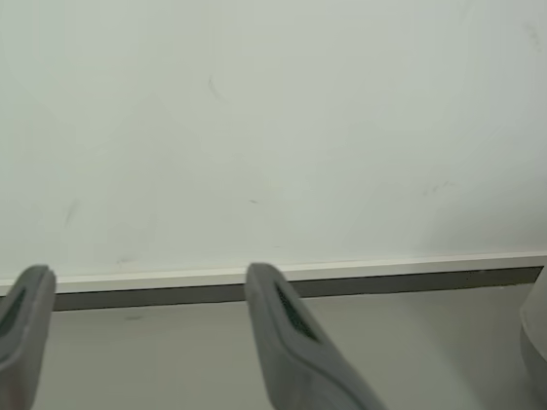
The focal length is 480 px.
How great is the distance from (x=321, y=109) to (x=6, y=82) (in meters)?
0.430

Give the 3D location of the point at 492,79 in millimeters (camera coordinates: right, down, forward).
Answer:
(295, -173, 775)

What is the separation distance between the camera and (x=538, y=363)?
2.316 feet

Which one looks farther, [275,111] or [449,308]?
[449,308]

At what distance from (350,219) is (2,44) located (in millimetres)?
582

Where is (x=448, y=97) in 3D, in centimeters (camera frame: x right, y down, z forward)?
(23.7, -14.9, 76.9)

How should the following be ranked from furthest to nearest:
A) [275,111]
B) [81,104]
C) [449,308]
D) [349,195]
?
[449,308] → [349,195] → [275,111] → [81,104]

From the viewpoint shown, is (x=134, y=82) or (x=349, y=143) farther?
(x=349, y=143)

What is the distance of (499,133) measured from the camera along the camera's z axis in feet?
2.717

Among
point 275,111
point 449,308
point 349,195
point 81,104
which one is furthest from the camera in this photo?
point 449,308

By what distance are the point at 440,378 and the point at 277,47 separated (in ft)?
1.756

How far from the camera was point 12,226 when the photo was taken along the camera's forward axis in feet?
2.155

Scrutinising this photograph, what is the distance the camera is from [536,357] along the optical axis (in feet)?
2.335

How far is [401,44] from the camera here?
0.706 metres

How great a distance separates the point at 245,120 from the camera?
691 mm

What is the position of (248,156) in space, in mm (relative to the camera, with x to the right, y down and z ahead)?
(-38, -71, 721)

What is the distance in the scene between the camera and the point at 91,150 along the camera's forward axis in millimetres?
641

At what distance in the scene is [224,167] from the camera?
2.361 feet

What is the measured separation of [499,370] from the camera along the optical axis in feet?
2.665

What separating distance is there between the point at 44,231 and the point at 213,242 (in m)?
0.271

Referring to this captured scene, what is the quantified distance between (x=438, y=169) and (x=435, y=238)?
13.5 centimetres

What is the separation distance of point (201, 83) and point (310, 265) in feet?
1.228

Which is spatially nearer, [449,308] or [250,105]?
[250,105]
